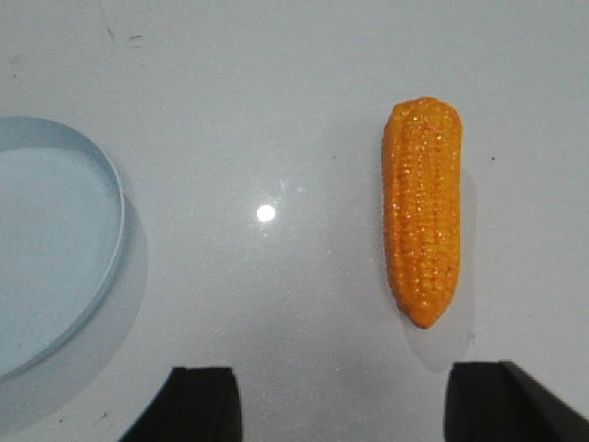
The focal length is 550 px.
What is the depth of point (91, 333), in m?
0.313
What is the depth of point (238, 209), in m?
0.342
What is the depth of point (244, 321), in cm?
30.9
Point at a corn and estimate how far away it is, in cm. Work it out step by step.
Pixel: (424, 129)
Edges: (384, 213), (459, 213)
Apparent size = 459 - 384 = 75 px
Physical size ~ 3.9 cm
Distance = focal length * physical size / apparent size = 550 * 3.9 / 75 = 28.6 cm
